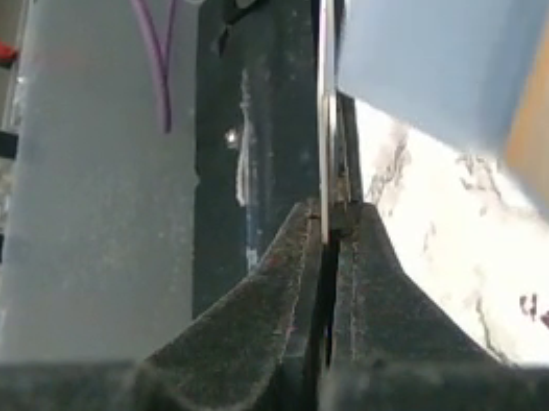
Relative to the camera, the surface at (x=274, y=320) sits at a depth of 4in.
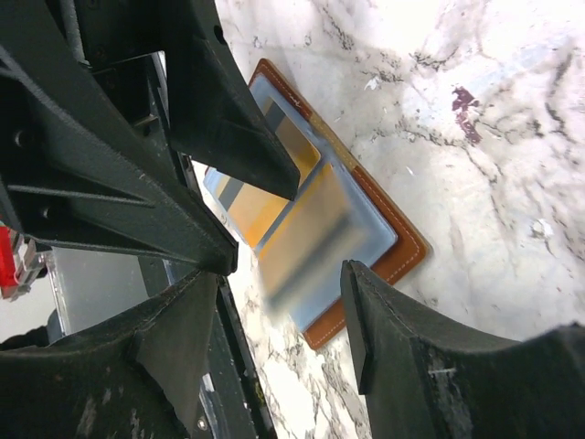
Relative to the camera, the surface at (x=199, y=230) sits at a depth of 5in.
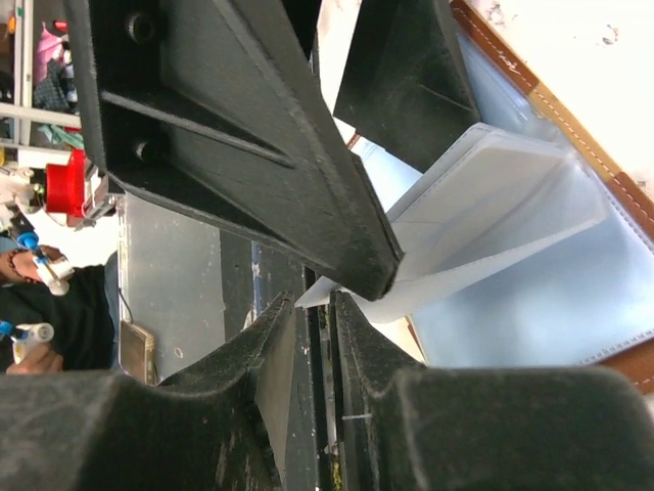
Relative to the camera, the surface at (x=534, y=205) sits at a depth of 5in.
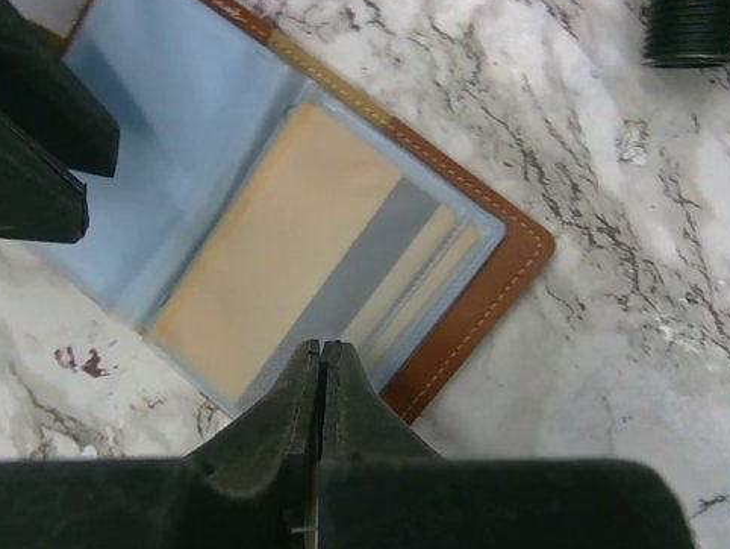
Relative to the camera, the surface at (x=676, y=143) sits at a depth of 6in.
